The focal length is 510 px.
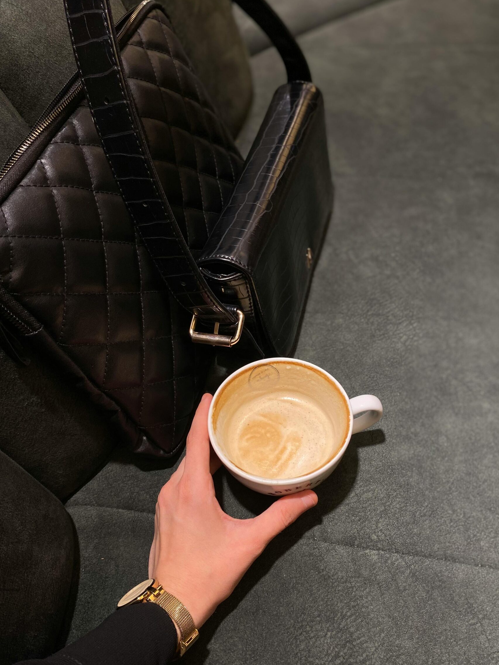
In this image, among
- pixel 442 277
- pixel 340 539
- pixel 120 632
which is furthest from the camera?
pixel 442 277

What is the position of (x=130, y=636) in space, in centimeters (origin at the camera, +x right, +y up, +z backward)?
(-10, -27, -44)

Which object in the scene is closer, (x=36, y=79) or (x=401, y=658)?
(x=401, y=658)

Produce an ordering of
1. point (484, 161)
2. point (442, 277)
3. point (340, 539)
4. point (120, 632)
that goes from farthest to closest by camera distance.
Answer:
point (484, 161) → point (442, 277) → point (340, 539) → point (120, 632)

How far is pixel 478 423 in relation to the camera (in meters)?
0.63

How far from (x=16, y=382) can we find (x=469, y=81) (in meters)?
1.09

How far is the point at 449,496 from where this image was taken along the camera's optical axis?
57 cm

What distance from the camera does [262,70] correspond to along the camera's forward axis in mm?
1141

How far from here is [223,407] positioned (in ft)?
1.77

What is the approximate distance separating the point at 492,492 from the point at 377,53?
1012 millimetres

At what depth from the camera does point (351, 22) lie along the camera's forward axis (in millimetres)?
1264

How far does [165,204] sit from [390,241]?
1.49 ft

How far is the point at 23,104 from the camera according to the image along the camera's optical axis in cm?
62

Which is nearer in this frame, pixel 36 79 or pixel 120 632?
pixel 120 632

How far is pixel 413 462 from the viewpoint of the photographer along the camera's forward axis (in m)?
0.60

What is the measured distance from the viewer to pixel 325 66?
1146 mm

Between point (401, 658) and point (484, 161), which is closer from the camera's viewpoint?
point (401, 658)

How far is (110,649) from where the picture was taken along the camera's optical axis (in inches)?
16.9

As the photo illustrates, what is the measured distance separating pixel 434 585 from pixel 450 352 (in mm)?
308

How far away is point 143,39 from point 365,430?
55cm

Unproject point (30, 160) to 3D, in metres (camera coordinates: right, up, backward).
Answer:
(-0.21, 0.16, -0.49)

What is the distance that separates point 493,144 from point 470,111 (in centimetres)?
11

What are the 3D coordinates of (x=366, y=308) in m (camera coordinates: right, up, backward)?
(0.17, 0.03, -0.75)
